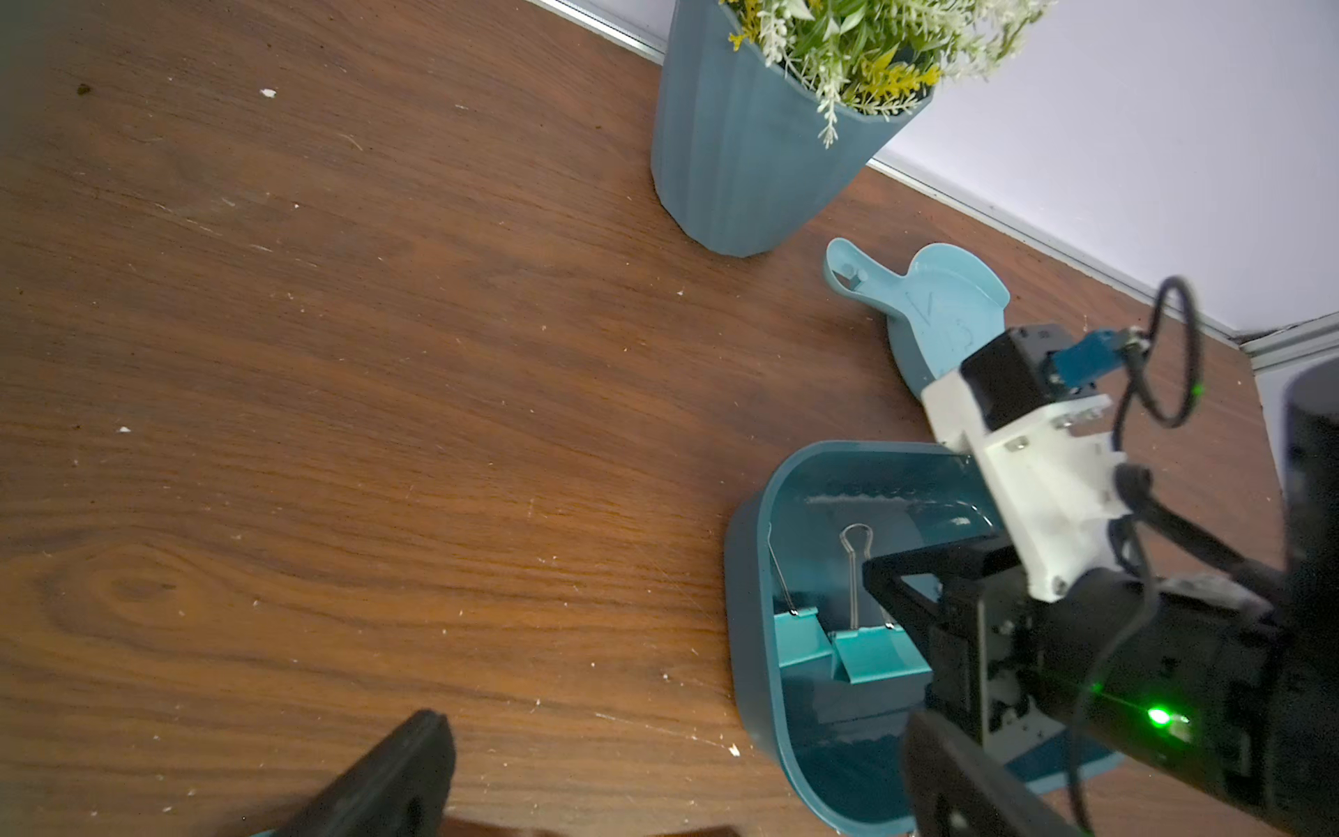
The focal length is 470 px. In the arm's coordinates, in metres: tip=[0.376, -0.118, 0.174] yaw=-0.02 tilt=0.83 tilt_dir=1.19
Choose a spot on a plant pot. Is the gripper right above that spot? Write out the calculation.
Plant pot: pixel (746, 172)
Where the gripper would land: (557, 643)
Gap right in the image: about 0.073 m
Gap up in the image: about 0.223 m
Image right, in the arm's axes = (cos(yaw), sin(yaw)) = (cos(-0.02), sin(-0.02)) = (1.000, -0.020)
Image up, in the arm's axes = (-sin(yaw), cos(yaw)) = (0.020, 1.000)
Move = gap right * image right + gap up * image up = 0.073 * (1.000, -0.020) + 0.223 * (0.020, 1.000) = (0.077, 0.222) m
Target = tip + move = (0.376, -0.118) + (0.077, 0.222) = (0.453, 0.104) m
Distance to move = sqrt(0.077^2 + 0.222^2) = 0.235 m
Lined up (within 0.02 m)? 0.235 >= 0.02, so no
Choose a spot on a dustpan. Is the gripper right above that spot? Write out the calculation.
Dustpan: pixel (941, 303)
Where the gripper would land: (557, 643)
Gap right in the image: about 0.287 m
Gap up in the image: about 0.233 m
Image right, in the arm's axes = (cos(yaw), sin(yaw)) = (cos(-0.02), sin(-0.02)) = (1.000, -0.020)
Image up, in the arm's axes = (-sin(yaw), cos(yaw)) = (0.020, 1.000)
Move = gap right * image right + gap up * image up = 0.287 * (1.000, -0.020) + 0.233 * (0.020, 1.000) = (0.292, 0.227) m
Target = tip + move = (0.376, -0.118) + (0.292, 0.227) = (0.668, 0.109) m
Distance to move = sqrt(0.292^2 + 0.227^2) = 0.370 m
Lined up (within 0.02 m)? 0.370 >= 0.02, so no
